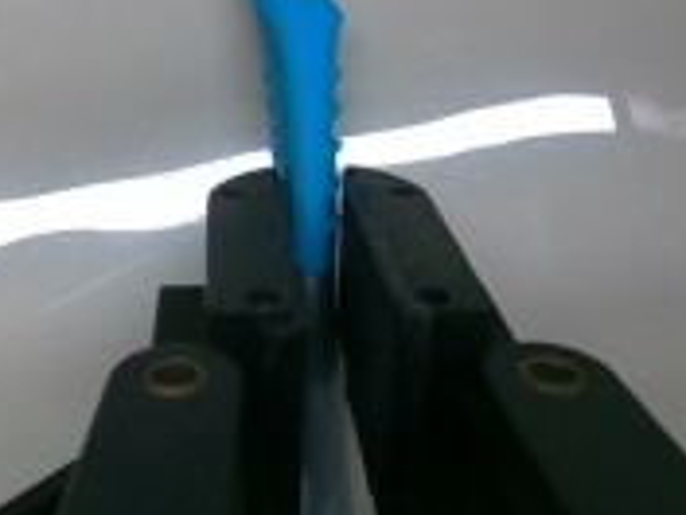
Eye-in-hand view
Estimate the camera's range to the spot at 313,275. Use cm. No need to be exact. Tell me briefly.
Looks like 9 cm.

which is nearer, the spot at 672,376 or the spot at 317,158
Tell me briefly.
the spot at 317,158

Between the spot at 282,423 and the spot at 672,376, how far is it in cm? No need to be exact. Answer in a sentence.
That's roughly 6 cm.

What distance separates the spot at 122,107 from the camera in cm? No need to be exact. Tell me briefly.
Estimated at 11 cm.

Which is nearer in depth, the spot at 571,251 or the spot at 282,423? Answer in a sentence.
It's the spot at 282,423.

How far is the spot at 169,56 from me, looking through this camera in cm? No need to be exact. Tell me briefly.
12 cm or so.

